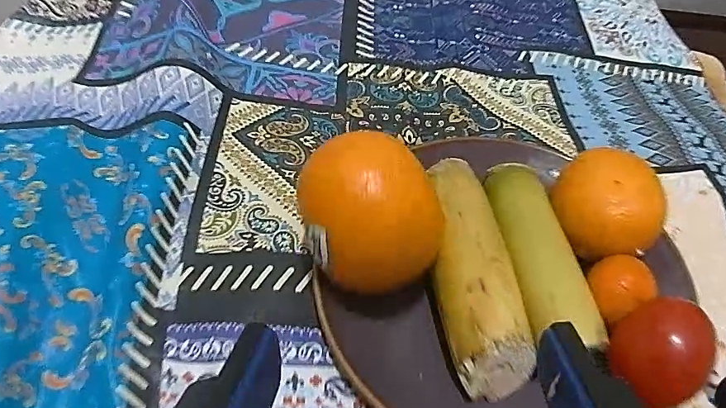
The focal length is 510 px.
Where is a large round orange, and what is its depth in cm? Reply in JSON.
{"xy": [367, 201], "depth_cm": 18.6}
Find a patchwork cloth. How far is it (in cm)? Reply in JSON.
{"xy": [73, 234], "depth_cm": 21.7}
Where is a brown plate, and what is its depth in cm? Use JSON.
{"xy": [385, 342], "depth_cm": 20.5}
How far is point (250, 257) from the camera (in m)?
0.236
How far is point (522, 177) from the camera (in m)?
0.256
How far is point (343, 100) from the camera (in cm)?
33.4
